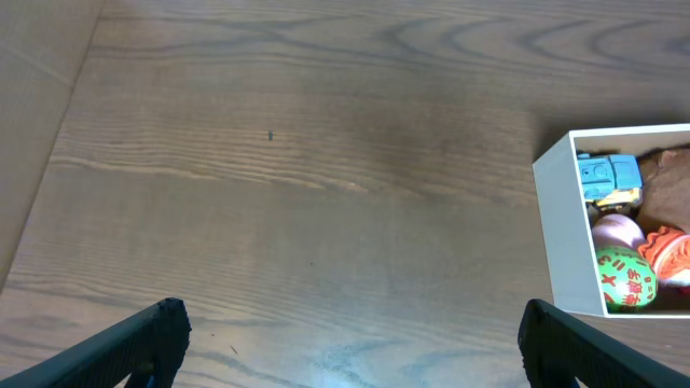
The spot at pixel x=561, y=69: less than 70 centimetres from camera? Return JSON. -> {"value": true}
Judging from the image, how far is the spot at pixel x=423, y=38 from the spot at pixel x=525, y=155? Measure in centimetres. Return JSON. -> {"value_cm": 23.2}
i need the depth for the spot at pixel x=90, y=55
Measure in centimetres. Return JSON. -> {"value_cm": 60.2}
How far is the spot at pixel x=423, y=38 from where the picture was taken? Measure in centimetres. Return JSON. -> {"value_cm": 53.0}
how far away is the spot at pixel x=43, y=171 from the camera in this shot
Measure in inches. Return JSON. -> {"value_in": 21.7}
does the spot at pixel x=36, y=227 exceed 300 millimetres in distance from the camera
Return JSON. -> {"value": true}
